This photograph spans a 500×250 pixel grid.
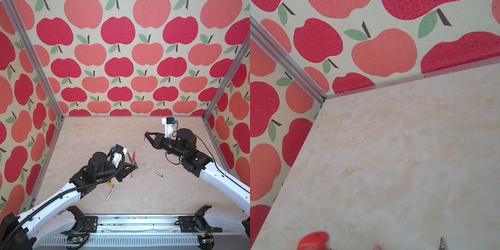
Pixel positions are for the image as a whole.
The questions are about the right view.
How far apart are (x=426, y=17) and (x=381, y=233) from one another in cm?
42.5

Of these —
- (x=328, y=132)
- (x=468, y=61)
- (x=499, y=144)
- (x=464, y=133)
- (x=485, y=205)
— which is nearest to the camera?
(x=485, y=205)

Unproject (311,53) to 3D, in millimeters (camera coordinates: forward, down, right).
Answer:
(728, -223, -211)

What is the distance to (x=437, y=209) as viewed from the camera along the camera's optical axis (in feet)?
1.34

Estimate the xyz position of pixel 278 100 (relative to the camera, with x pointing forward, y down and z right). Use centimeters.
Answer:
(76.1, -8.7, -34.7)

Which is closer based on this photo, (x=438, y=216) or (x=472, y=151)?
(x=438, y=216)

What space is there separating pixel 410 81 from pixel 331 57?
0.26 meters

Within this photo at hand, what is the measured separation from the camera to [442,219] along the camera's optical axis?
397 millimetres

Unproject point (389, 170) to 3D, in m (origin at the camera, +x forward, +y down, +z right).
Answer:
(0.504, 0.091, 0.025)

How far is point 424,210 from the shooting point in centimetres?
41.9

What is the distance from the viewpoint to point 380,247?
16.35 inches

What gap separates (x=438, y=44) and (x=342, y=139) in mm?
317

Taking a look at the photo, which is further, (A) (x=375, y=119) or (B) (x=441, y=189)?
(A) (x=375, y=119)

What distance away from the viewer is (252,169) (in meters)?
0.67

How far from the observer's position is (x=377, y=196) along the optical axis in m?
0.48

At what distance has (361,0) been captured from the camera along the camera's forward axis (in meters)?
0.54

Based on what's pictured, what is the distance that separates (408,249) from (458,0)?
0.43 metres

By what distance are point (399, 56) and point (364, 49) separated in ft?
0.31

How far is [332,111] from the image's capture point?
2.518 ft

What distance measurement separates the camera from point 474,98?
0.50m

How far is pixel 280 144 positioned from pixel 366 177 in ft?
1.29

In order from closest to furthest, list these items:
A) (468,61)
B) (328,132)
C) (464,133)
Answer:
1. (464,133)
2. (468,61)
3. (328,132)

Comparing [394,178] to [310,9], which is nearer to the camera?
[394,178]
